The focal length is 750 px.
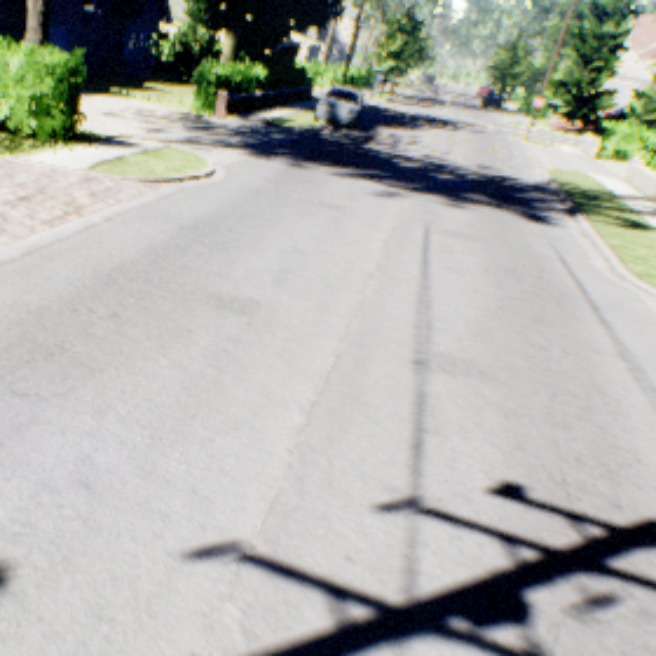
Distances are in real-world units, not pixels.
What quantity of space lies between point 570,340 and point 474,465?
4.84 meters

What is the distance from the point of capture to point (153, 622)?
4249 mm

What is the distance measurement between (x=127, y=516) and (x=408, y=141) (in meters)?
31.3

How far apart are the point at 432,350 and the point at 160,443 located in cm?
462

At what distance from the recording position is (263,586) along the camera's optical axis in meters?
4.83

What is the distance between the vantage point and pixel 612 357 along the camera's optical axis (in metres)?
11.2

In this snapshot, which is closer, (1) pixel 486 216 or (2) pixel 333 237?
(2) pixel 333 237

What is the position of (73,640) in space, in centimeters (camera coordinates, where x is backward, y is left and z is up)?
(-394, 140, -173)

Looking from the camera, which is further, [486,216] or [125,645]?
[486,216]

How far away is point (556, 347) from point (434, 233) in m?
6.21

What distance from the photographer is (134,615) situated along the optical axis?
4251 mm

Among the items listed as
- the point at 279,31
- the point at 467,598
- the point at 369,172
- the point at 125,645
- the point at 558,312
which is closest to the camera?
the point at 125,645

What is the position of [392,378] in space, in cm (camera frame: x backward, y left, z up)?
(-865, -63, -55)

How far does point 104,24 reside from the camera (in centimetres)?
3858

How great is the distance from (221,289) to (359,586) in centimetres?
573

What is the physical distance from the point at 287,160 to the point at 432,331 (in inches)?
516

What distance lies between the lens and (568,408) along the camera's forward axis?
29.6ft

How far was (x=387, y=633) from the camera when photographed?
479cm

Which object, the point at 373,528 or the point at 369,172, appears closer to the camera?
the point at 373,528

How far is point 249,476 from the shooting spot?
5.99 metres

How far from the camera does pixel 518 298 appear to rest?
1304 centimetres

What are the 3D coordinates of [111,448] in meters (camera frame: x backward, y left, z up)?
(-5.79, 1.74, -0.97)

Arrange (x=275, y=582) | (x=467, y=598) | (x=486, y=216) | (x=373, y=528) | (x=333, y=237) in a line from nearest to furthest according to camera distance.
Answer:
(x=275, y=582), (x=467, y=598), (x=373, y=528), (x=333, y=237), (x=486, y=216)
